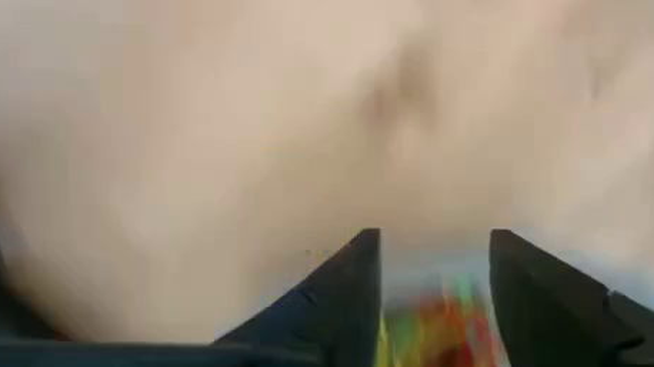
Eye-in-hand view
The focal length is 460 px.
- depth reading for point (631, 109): 251 mm
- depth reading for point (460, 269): 260 mm
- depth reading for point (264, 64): 237 mm
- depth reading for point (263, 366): 38 mm
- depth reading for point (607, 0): 241 mm
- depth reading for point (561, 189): 257 mm
